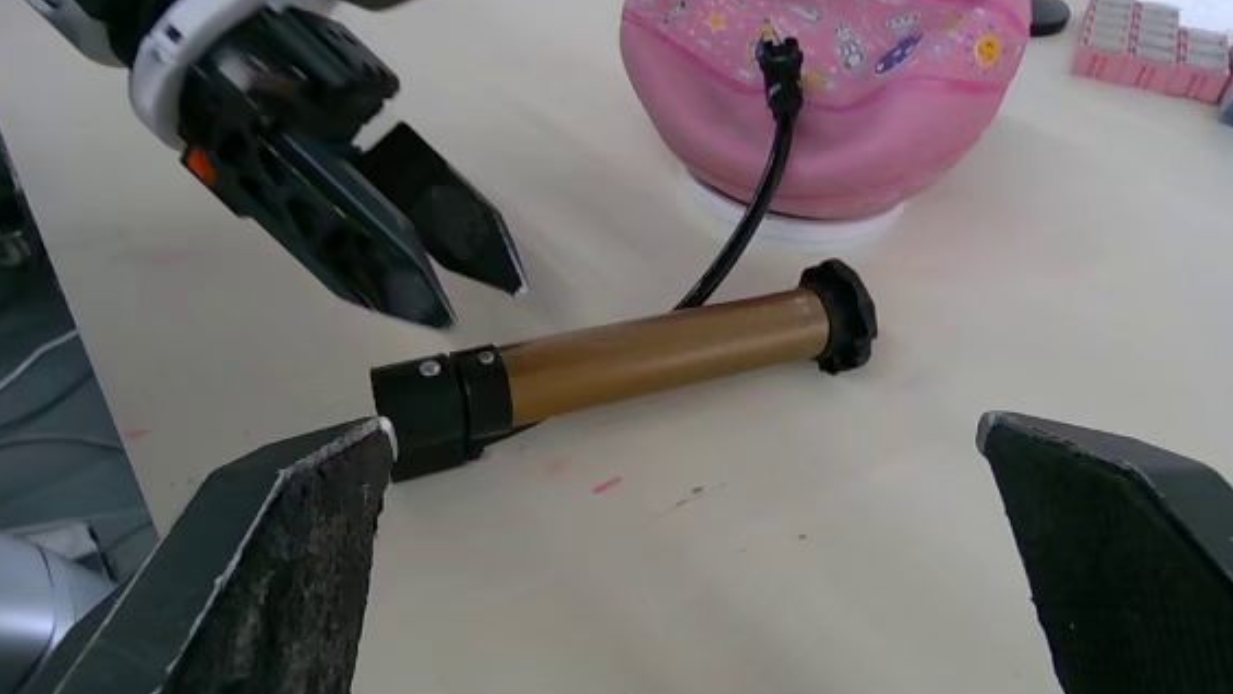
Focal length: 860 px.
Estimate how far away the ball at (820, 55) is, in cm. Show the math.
Real size ≈ 17.1 cm
Opposite edges: (618, 55), (1022, 55)
Size in pixels = 1022 - 618 = 404 px
Depth = focal length · real size / size in pixels = 860 · 17.1 / 404 = 36.4 cm
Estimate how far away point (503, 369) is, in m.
0.280
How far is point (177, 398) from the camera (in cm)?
29.7
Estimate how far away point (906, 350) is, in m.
0.339
